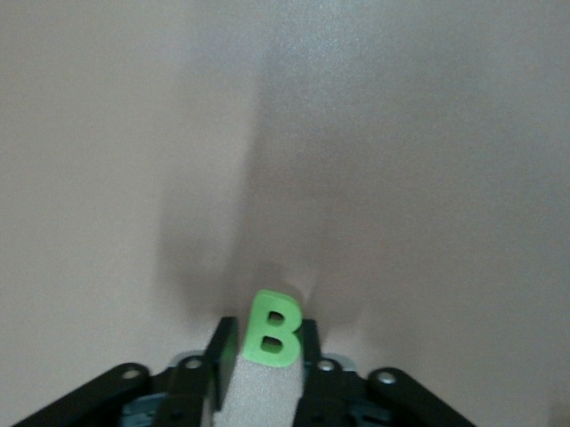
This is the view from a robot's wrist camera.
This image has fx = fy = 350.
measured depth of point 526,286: 15.1 cm
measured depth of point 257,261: 15.7 cm
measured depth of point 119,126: 15.6 cm
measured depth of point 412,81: 14.7 cm
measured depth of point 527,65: 14.4 cm
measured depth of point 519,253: 15.0 cm
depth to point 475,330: 15.4 cm
